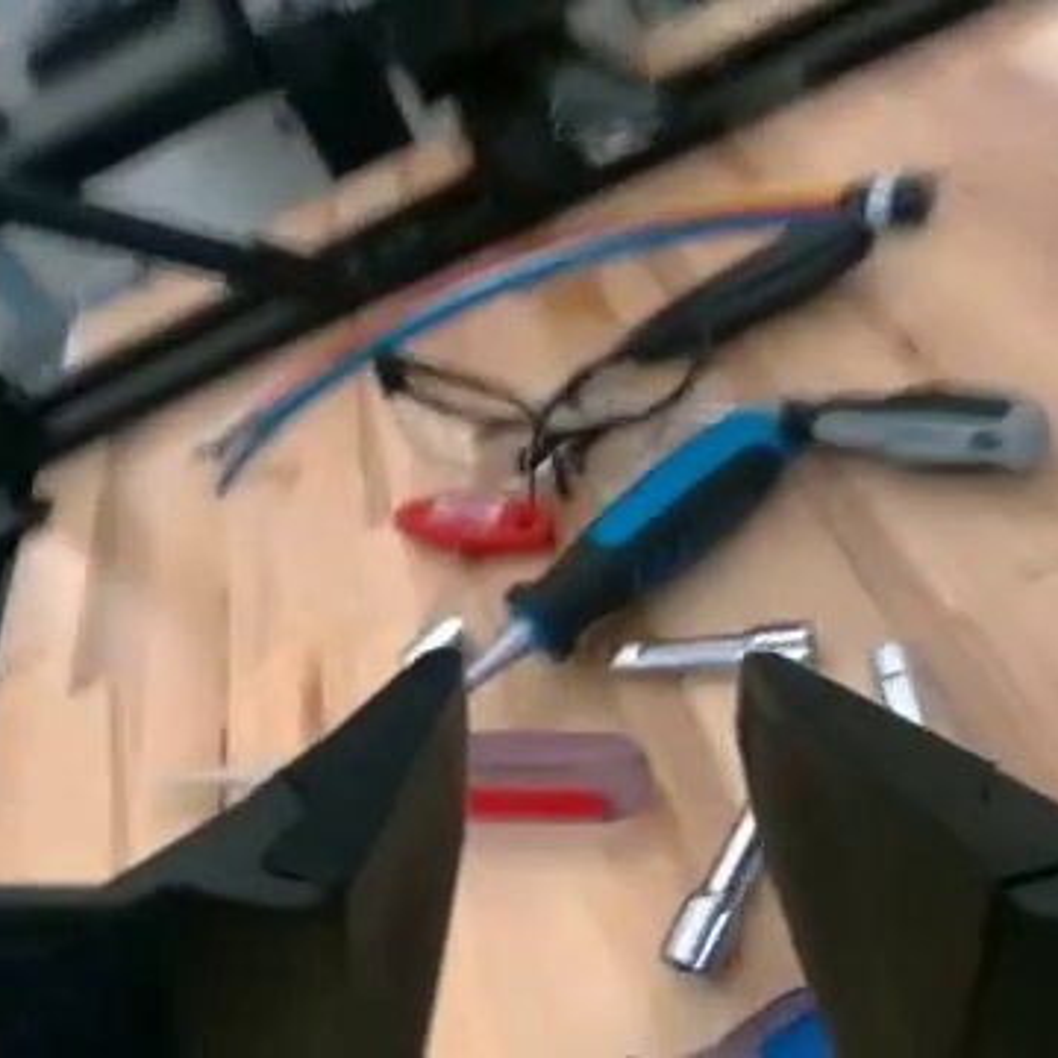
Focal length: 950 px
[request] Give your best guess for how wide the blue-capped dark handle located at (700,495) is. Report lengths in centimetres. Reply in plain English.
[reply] In reality, the blue-capped dark handle located at (700,495) is 3.5 centimetres wide.
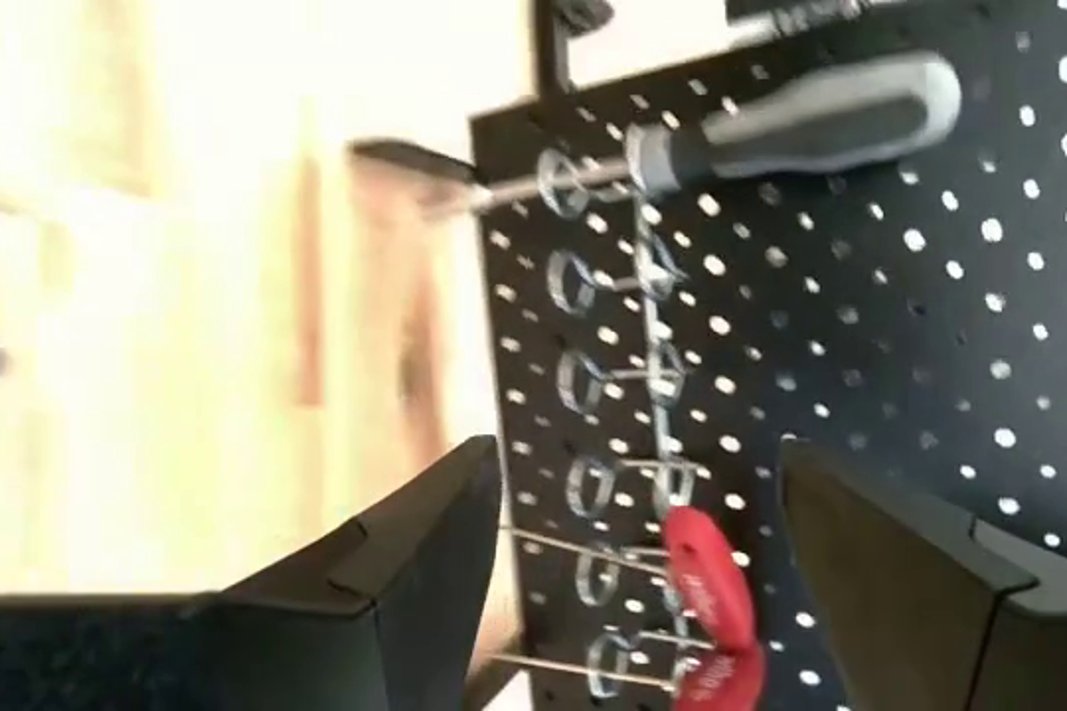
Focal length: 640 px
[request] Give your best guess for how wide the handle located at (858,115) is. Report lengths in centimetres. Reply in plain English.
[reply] In reality, the handle located at (858,115) is 3.0 centimetres wide.
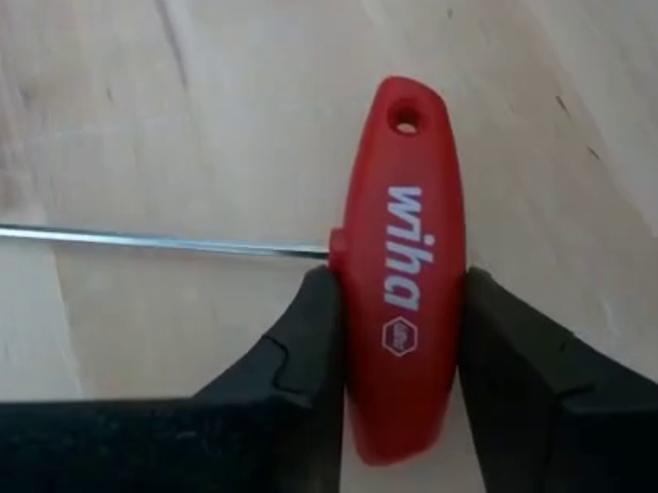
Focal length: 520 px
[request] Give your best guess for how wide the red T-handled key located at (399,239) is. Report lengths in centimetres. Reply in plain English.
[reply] In reality, the red T-handled key located at (399,239) is 2.5 centimetres wide.
